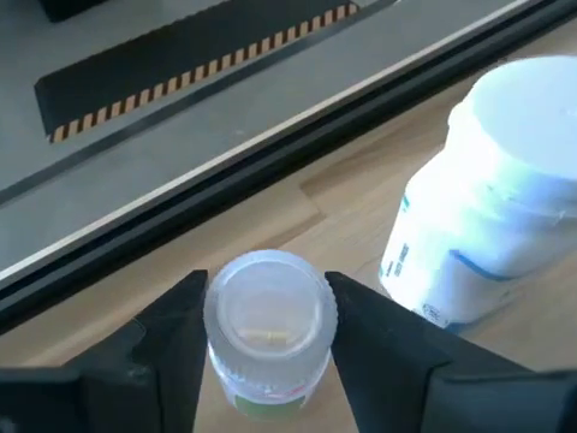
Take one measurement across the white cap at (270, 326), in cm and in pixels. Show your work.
True size ≈ 3.1 cm
Endpoints: (270, 250), (270, 387)
Apparent size = 387 - 250 = 137 px
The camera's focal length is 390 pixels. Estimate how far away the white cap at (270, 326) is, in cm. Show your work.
Depth = focal length * true size / apparent size = 390 * 3.1 / 137 = 8.8 cm
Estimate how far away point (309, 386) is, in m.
0.095
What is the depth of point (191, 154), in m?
1.457
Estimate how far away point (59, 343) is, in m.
0.206
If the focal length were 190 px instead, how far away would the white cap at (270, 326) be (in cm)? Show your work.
Depth = focal length * true size / apparent size = 190 * 3.1 / 137 = 4.3 cm
